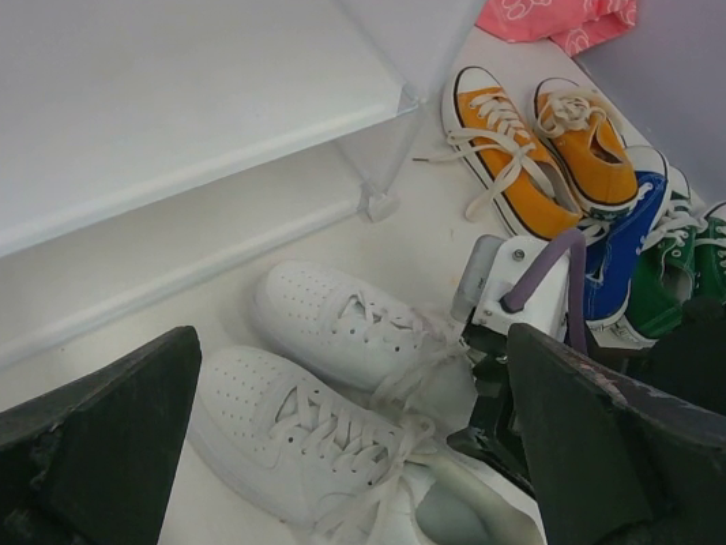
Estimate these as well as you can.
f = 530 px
> Looking at this photo, what's the depth of the visible shelf at pixel 161,117, in cm? Format: JSON
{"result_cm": 36.7}
> I need the actual distance from the visible shelf at pixel 161,117 to the spot at pixel 19,235, not the on-screen one. Answer in cm. Format: JSON
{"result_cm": 12.2}
> Guess how far the spot at pixel 571,266 is from the lens. Answer in cm. Format: JSON
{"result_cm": 24.9}
